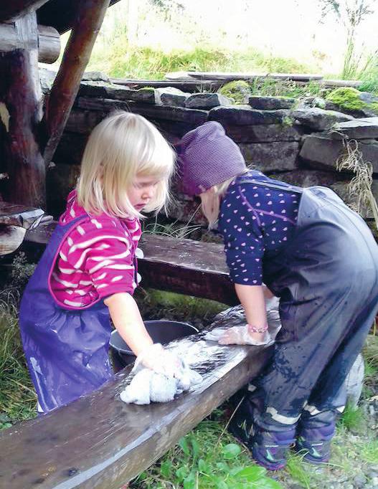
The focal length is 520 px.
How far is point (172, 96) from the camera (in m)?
4.699
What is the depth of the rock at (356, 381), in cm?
303.9
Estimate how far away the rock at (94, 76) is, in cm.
542.2
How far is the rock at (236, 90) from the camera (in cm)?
501.2
